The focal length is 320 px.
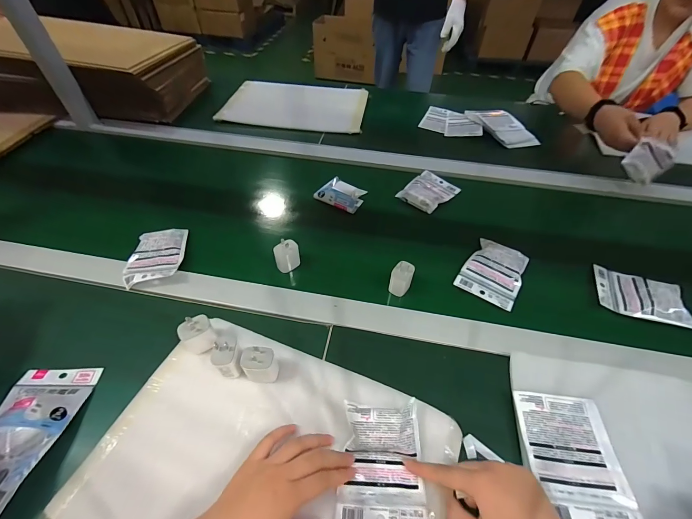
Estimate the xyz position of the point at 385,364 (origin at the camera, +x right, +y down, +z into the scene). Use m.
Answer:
(0.058, 0.154, 0.471)

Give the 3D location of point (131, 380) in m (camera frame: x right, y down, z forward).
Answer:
(-0.348, 0.197, 0.522)

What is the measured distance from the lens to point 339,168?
2.940 ft

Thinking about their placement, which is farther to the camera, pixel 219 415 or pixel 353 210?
pixel 353 210

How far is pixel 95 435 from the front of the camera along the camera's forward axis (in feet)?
1.381

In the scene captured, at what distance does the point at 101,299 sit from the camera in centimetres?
52.4

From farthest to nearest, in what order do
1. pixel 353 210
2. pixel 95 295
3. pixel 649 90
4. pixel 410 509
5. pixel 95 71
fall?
pixel 649 90 → pixel 95 71 → pixel 353 210 → pixel 95 295 → pixel 410 509

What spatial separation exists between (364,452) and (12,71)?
1425mm

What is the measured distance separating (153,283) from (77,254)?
1.531ft

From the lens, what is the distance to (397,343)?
0.487 meters

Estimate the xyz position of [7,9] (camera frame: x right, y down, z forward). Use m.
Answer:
(-0.707, -0.523, 0.670)

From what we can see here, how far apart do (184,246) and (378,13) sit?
4.699 feet

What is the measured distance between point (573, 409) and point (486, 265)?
24.5cm

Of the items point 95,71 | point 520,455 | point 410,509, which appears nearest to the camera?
point 410,509

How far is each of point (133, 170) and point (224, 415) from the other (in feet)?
2.525

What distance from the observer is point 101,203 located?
2.668ft

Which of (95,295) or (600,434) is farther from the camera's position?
(95,295)

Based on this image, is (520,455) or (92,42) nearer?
(520,455)

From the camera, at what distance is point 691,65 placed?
2.946ft

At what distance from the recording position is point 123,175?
2.768 ft

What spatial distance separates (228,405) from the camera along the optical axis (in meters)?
0.408

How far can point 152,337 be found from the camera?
55.3 cm

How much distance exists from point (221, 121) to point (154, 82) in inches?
7.05
